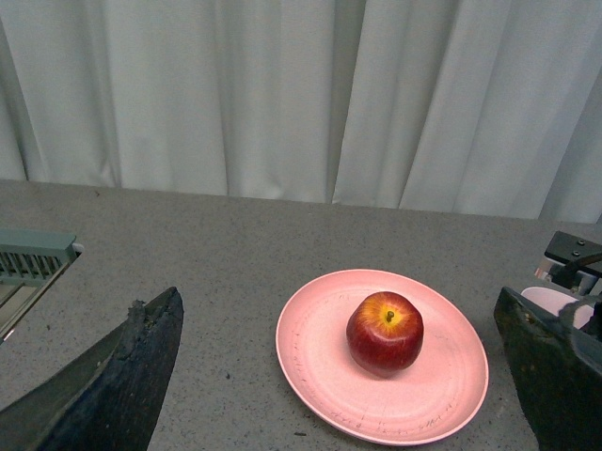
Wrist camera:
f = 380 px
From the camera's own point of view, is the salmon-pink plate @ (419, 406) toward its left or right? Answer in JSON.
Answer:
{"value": "right"}
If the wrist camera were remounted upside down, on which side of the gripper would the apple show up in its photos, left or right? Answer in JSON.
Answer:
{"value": "left"}
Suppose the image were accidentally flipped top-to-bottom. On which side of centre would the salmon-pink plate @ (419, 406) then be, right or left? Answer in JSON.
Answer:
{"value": "right"}
